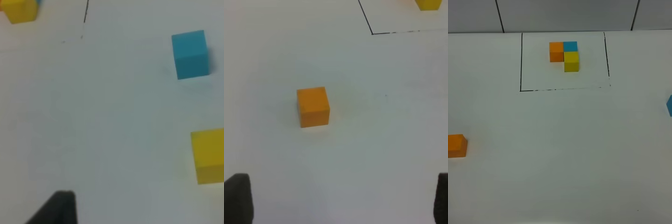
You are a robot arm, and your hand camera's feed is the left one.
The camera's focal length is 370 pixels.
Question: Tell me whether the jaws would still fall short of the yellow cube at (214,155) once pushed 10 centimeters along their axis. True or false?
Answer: True

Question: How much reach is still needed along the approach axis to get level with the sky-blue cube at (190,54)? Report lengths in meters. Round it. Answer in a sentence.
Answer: For the fingertips to be even with the sky-blue cube at (190,54), the arm must advance 0.33 meters.

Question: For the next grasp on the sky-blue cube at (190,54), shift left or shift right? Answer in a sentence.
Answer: Relative to the gripper, the sky-blue cube at (190,54) is on the right.

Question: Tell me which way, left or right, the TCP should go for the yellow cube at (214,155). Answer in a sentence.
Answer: With respect to the fingers, the yellow cube at (214,155) is located on the right.

